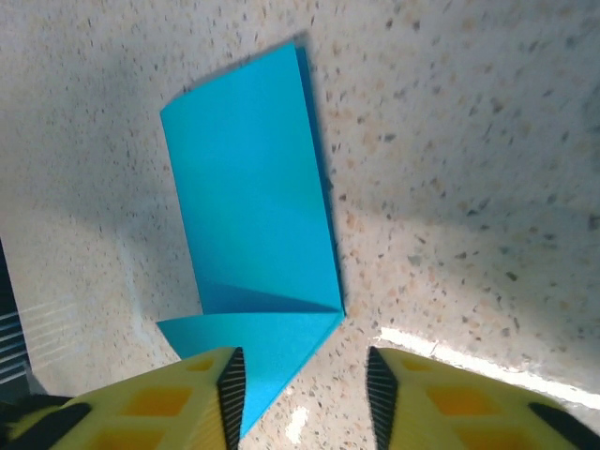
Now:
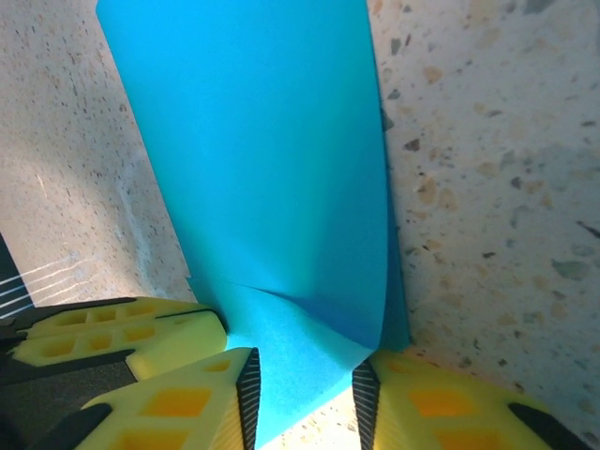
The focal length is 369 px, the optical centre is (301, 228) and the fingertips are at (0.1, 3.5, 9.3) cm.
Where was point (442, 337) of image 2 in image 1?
[362, 309]
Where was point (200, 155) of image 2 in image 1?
[220, 202]
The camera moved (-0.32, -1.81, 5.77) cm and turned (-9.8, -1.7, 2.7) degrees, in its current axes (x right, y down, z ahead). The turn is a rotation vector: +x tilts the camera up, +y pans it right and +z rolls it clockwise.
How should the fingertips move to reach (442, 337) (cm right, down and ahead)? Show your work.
Same point in image 1: (362, 309)
Lens distortion: small
Without the rotation = (362, 309) rotated by (9.8, 1.7, -2.7) degrees = (374, 242)
Shift in y = 242 - 337 = -95 px
Pixels from centre = 242 - 228 = 14 px
Depth = (focal length * move down - pixels from centre * move ahead) / shift = (369 * (-1.81) - 14 * 5.77) / (-95) = (-667.89 - 80.78) / (-95) = -748.67 / (-95) = 7.9 cm
Right of the camera = (x - centre x) * depth / focal length = (442 - 301) * 7.9 / 369 = 3.0 cm
Down from the camera = (y - centre y) * depth / focal length = (337 - 228) * 7.9 / 369 = 2.3 cm
From the fingertips = (right, down, depth) - fingertips = (3.0, 2.3, 7.9) - (0.1, 3.5, 9.3) = (2.9, -1.2, -1.4) cm
Between the fingers? maybe
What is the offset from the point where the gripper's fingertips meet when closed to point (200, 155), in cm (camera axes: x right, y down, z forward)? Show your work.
Same point in image 1: (220, 202)
Lens distortion: small
Without the rotation = (220, 202) rotated by (9.8, 1.7, -2.7) degrees = (227, 141)
Shift in x = 227 - 200 = 27 px
Pixels from centre = 227 - 301 = -74 px
Depth = (focal length * move right - pixels from centre * move ahead) / shift = (369 * (-0.32) - (-74) * 5.77) / 27 = (-118.08 - (-426.98)) / 27 = 308.9 / 27 = 11.4 cm
Right of the camera = (x - centre x) * depth / focal length = (200 - 301) * 11.4 / 369 = -3.1 cm
Down from the camera = (y - centre y) * depth / focal length = (155 - 228) * 11.4 / 369 = -2.3 cm
From the fingertips = (right, down, depth) - fingertips = (-3.1, -2.3, 11.4) - (0.1, 3.5, 9.3) = (-3.2, -5.8, 2.1) cm
Between the fingers? no
